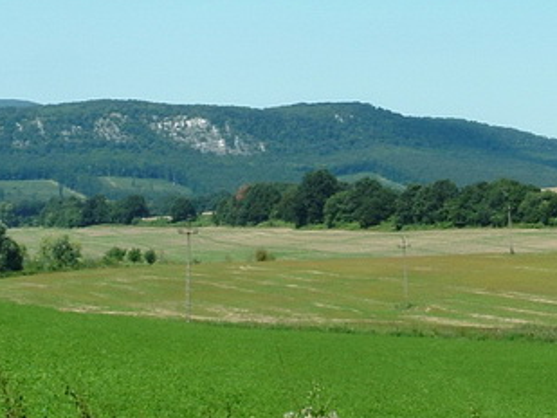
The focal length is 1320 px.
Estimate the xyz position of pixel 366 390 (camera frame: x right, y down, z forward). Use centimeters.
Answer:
(217, 451, 3343)

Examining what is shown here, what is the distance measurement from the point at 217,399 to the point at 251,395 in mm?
1197

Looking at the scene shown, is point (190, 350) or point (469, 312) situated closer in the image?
point (190, 350)

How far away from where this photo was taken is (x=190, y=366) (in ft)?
110

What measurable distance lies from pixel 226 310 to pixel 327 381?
32.0 metres

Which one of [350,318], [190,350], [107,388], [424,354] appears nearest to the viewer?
[107,388]

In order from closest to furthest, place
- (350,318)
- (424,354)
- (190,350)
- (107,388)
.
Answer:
(107,388) < (190,350) < (424,354) < (350,318)

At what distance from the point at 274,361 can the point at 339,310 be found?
2905 cm

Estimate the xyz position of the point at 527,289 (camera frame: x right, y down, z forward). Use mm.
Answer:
(14000, 4509, 76534)

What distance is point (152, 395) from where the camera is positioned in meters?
27.7

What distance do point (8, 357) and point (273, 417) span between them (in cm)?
721

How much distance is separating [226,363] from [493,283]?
4580 centimetres

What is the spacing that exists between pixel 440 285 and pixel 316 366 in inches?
1644

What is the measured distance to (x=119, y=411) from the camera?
24.2 meters

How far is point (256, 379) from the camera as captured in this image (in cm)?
3234

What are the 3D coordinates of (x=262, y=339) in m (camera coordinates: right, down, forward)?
(-0.57, 4.43, 45.01)

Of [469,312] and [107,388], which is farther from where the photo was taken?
[469,312]

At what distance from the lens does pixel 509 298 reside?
72.2 m

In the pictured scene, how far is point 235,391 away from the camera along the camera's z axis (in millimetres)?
29369

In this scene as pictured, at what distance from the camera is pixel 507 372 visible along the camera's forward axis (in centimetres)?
4031

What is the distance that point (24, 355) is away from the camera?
30713mm

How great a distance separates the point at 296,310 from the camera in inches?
2635
